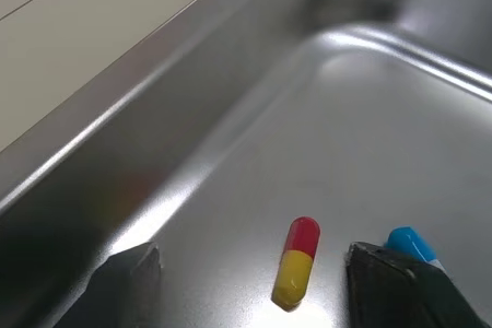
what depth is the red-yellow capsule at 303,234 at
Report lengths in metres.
About 0.105 m from the camera.
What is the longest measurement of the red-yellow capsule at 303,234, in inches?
About 0.9 in.
